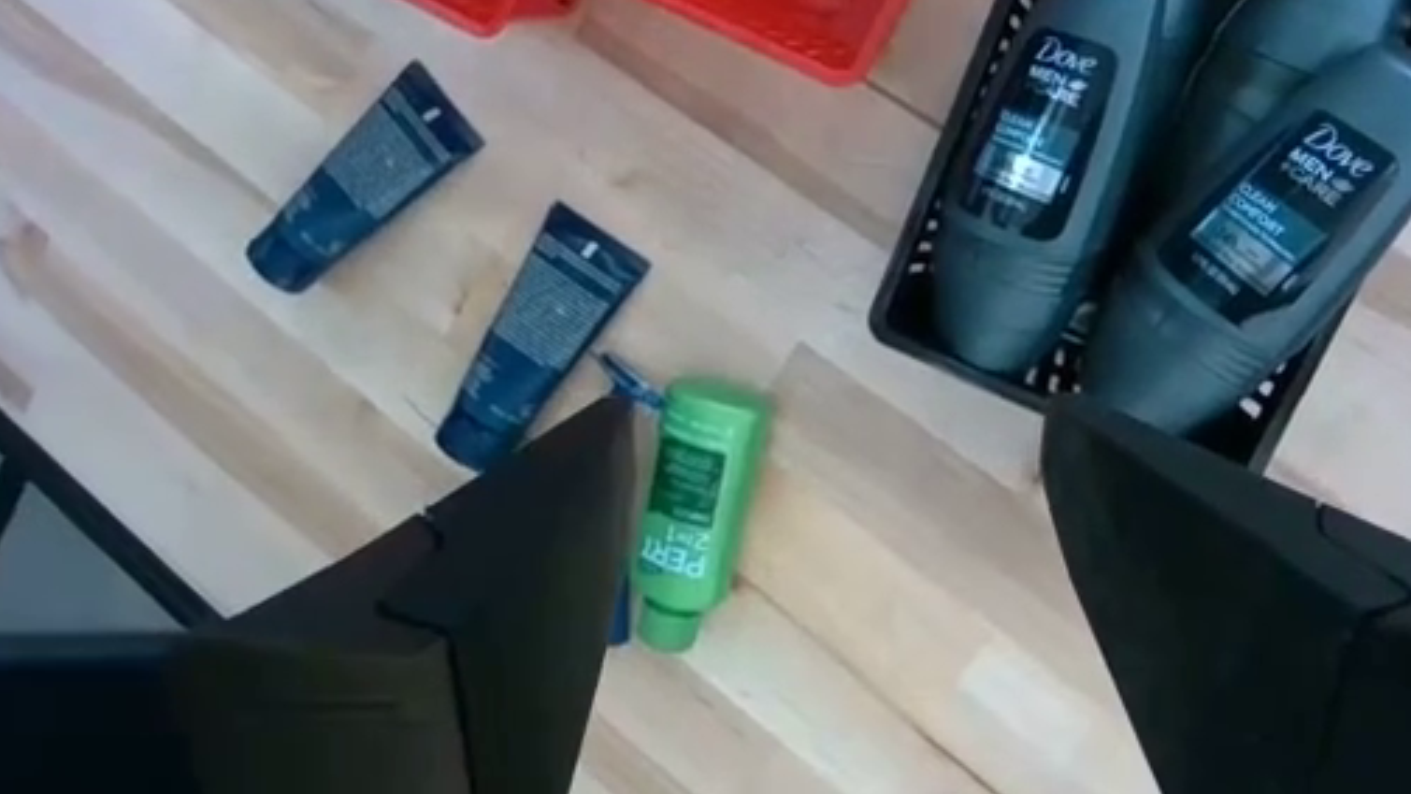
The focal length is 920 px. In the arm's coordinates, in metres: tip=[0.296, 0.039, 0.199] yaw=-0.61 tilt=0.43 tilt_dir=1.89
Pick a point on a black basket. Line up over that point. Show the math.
Black basket: at (913, 318)
Going straight down, the gripper lands at: (1001, 308)
Error right in the image: about -0.026 m
Error up in the image: about -0.006 m
Image right, in the arm's axes = (cos(yaw), sin(yaw)) = (cos(-0.61), sin(-0.61)) = (0.820, -0.573)
Image up, in the arm's axes = (-sin(yaw), cos(yaw)) = (0.573, 0.820)
Move = error right * image right + error up * image up = -0.026 * (0.820, -0.573) + (-0.006) * (0.573, 0.820) = (-0.025, 0.010) m
Goal = tip + move = (0.296, 0.039) + (-0.025, 0.010) = (0.271, 0.049) m
Distance to move = sqrt((-0.025)^2 + 0.010^2) = 0.027 m
Lined up before the move (within 0.02 m)? 0.027 >= 0.02, so no
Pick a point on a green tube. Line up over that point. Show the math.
Green tube: at (694, 509)
Going straight down, the gripper lands at: (1001, 308)
Error right in the image: about -0.106 m
Error up in the image: about -0.079 m
Image right, in the arm's axes = (cos(yaw), sin(yaw)) = (cos(-0.61), sin(-0.61)) = (0.820, -0.573)
Image up, in the arm's axes = (-sin(yaw), cos(yaw)) = (0.573, 0.820)
Move = error right * image right + error up * image up = -0.106 * (0.820, -0.573) + (-0.079) * (0.573, 0.820) = (-0.132, -0.004) m
Goal = tip + move = (0.296, 0.039) + (-0.132, -0.004) = (0.164, 0.035) m
Distance to move = sqrt((-0.132)^2 + (-0.004)^2) = 0.132 m
Lined up before the move (within 0.02 m)? 0.132 >= 0.02, so no
